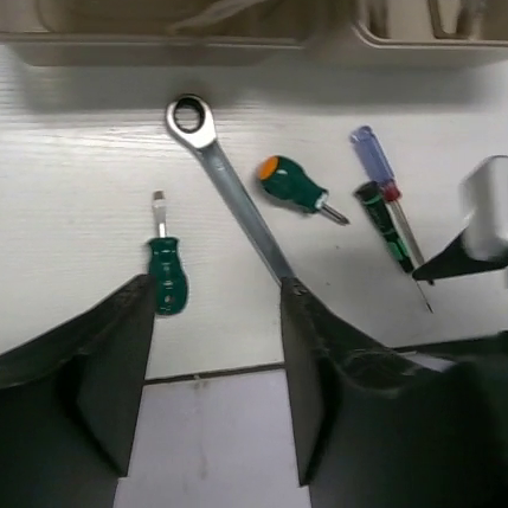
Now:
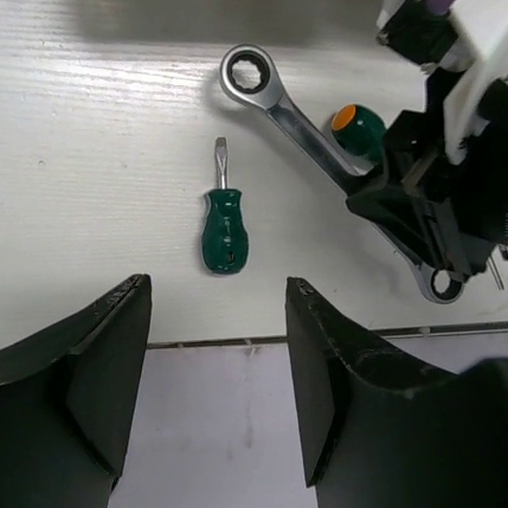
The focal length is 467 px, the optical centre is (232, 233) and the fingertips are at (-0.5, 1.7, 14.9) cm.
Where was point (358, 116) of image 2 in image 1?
[280, 166]
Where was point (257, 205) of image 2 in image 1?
[193, 251]
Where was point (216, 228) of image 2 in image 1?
[157, 273]
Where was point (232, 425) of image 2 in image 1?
[186, 458]
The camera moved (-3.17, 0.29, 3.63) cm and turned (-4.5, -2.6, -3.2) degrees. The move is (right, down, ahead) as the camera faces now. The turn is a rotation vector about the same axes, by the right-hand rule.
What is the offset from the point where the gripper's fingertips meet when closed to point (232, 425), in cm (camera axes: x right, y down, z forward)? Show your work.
Match in image 1: (186, 458)
Lens distortion: small
Corrected for the turn = (186, 458) rotated by (4.5, 2.6, 3.2) degrees = (197, 411)
Shift in x = 197 - 232 = -35 px
Pixels from centre = 197 - 232 = -35 px
Depth = (focal length × move right - pixels from centre × move ahead) / shift = (467 × (-3.17) - (-35) × 3.63) / (-35) = (-1480.39 - (-127.05)) / (-35) = -1353.34 / (-35) = 38.7 cm
Right of the camera = (x - centre x) × depth / focal length = (232 - 232) × 38.7 / 467 = 0.0 cm
Down from the camera = (y - centre y) × depth / focal length = (425 - 233) × 38.7 / 467 = 15.9 cm
Offset = (right, down, depth) - fingertips = (0.0, 15.9, 38.7) - (-0.5, 1.7, 14.9) = (0.5, 14.2, 23.8) cm
Would the fingertips close on that exact spot? no
